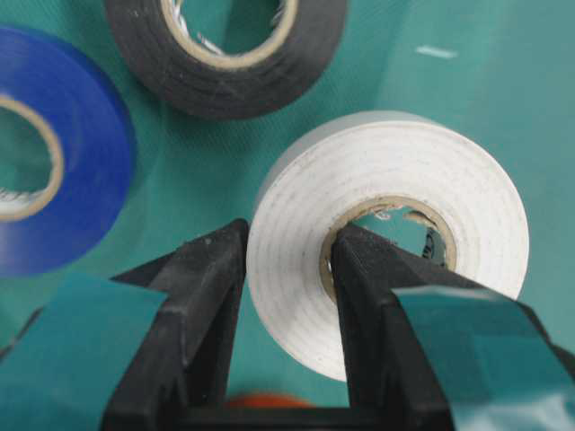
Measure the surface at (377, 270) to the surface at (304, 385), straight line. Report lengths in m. The distance is about 0.141 m.
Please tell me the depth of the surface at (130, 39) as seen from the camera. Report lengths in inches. Roughly 6.3 in.
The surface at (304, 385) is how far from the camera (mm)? 232 mm, roughly.
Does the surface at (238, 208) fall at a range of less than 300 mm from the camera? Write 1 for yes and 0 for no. 1
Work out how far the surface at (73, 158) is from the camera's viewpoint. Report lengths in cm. Approximately 17.2 cm.
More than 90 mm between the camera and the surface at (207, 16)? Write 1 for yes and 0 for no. 1
